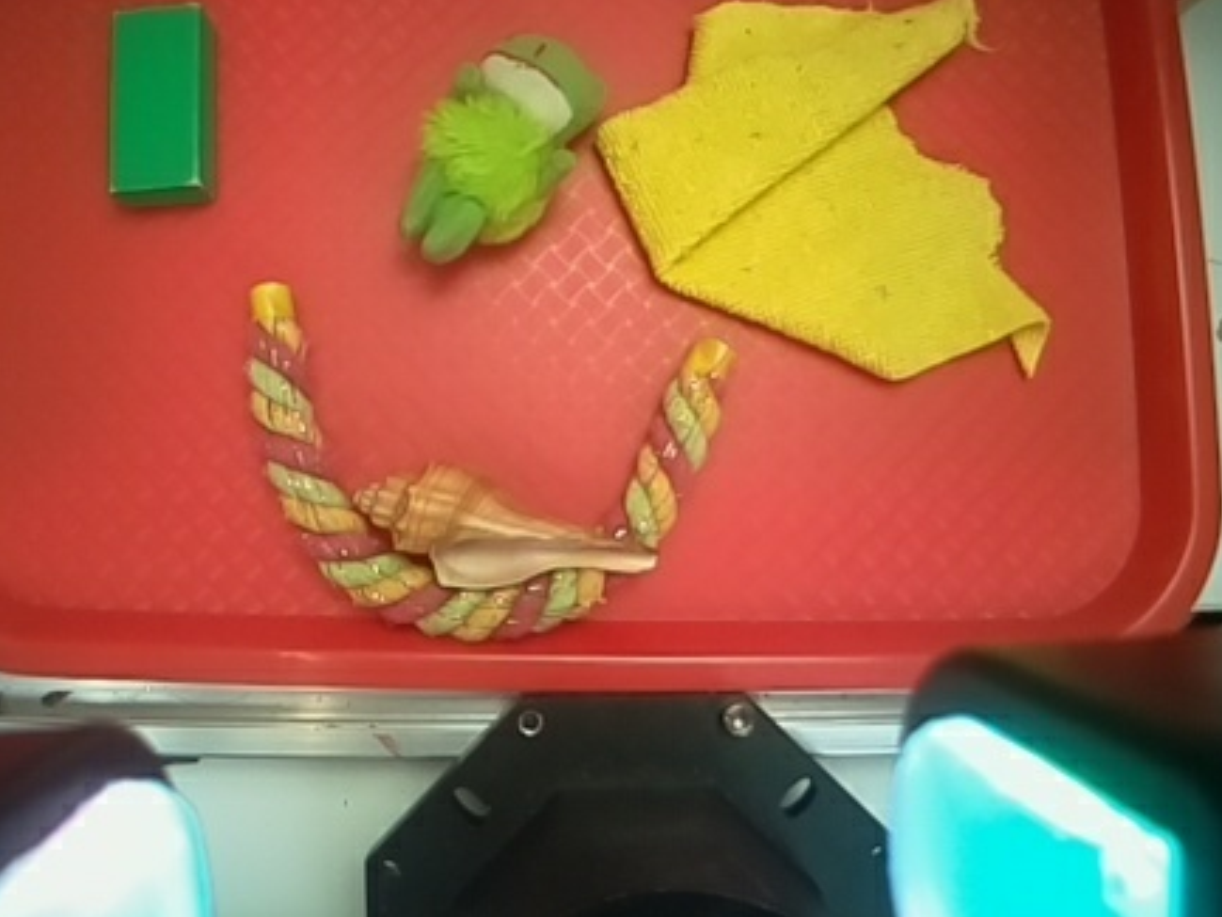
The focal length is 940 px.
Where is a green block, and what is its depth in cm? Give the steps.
Location: (159, 100)
Edge pixels: (162, 7), (162, 204)
Apparent size = 204 - 7 = 197 px
Actual size ~ 6.4 cm
Distance = focal length * actual size / apparent size = 940 * 6.4 / 197 = 30.5 cm
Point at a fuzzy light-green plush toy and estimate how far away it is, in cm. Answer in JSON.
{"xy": [500, 150], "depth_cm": 27.3}
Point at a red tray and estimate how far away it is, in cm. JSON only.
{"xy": [551, 636], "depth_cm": 28.0}
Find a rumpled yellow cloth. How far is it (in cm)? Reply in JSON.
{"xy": [845, 201], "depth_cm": 30.1}
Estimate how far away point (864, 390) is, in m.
0.30
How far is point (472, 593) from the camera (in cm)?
26.9
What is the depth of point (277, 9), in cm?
30.6
